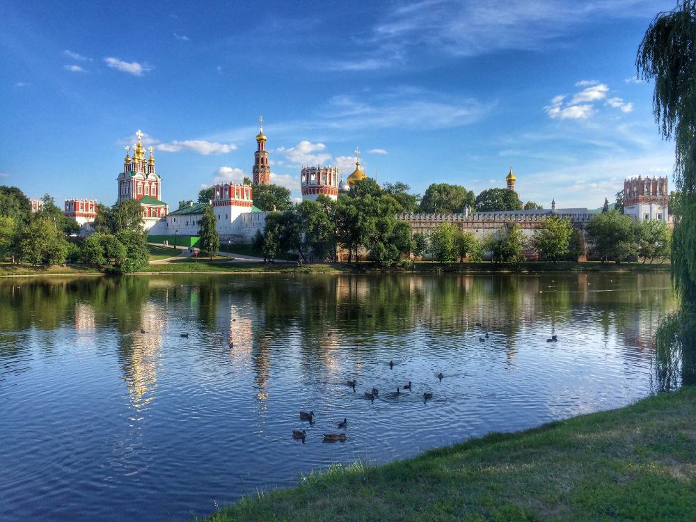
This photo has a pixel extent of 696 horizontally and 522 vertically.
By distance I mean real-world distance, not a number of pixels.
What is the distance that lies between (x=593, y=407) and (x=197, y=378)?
30.8 feet

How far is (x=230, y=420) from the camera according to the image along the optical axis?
11.3 meters

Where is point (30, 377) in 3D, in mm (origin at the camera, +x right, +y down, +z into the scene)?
(-8183, 3003, 14516)

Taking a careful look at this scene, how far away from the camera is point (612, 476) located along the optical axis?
6.56 m

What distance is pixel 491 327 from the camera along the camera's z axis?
22.6 meters

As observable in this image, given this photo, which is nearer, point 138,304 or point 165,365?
point 165,365

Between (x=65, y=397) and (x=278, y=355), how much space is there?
20.1ft

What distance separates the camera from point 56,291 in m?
36.7

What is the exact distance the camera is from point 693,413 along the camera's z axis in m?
8.66

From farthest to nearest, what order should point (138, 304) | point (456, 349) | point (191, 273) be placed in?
point (191, 273) → point (138, 304) → point (456, 349)

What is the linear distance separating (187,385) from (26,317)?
49.1ft

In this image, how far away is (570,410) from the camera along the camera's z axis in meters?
11.8

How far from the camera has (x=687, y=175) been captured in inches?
442

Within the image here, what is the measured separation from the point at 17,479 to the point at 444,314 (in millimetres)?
20166

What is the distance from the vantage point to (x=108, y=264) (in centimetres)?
5231

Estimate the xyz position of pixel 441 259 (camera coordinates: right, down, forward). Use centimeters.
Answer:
(980, -18, 5900)

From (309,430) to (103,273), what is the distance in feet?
154

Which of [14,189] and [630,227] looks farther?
[14,189]

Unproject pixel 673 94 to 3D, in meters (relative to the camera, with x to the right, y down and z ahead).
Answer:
(6.59, -3.38, 11.42)

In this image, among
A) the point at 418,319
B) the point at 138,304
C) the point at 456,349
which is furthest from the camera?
the point at 138,304

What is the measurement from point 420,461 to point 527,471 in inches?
66.4

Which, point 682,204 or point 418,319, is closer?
point 682,204

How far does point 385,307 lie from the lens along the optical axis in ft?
94.3
